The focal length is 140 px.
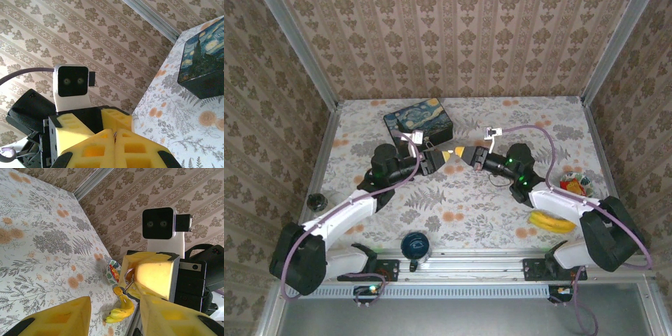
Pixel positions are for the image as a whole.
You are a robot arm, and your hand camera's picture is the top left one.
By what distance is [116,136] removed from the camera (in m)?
0.077

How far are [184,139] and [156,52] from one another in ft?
1.730

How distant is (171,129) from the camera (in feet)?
1.326

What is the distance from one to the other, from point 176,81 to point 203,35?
187 millimetres

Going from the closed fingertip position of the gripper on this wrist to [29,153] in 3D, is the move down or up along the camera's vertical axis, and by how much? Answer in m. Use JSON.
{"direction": "down", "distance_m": 0.093}

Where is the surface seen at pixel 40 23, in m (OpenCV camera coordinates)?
(-0.338, -0.281, 0.627)

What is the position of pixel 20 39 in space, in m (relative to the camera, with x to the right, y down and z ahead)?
(-0.419, -0.201, 0.614)

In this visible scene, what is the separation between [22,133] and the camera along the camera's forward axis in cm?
61.6

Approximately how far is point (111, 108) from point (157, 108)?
0.377 m

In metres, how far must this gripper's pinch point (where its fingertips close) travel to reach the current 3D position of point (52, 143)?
0.072

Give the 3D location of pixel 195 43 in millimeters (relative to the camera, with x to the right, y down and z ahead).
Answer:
(236, -116, 388)

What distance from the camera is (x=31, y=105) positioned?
21.8cm

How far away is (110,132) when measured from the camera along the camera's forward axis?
0.273 ft

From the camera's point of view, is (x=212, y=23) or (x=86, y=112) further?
(x=212, y=23)

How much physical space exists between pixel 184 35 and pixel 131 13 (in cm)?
28.9

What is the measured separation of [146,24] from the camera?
0.739 metres

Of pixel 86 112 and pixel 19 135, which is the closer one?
pixel 86 112

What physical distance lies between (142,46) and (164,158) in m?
0.738

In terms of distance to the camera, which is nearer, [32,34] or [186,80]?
[186,80]

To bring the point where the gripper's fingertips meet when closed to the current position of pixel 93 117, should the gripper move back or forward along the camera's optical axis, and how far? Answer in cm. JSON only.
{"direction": "forward", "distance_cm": 9.7}

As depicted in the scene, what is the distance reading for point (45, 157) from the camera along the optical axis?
0.158m

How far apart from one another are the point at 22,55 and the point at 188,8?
29.99 inches

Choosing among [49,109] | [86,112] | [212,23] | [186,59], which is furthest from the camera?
[212,23]

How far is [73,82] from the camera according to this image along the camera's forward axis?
7.31 inches

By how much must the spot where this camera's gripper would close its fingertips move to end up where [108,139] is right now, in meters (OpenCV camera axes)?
(-0.004, -0.005, -0.019)

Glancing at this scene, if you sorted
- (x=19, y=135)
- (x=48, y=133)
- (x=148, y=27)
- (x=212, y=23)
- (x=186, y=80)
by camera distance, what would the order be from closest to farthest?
1. (x=48, y=133)
2. (x=186, y=80)
3. (x=212, y=23)
4. (x=19, y=135)
5. (x=148, y=27)

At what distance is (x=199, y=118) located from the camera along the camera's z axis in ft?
1.137
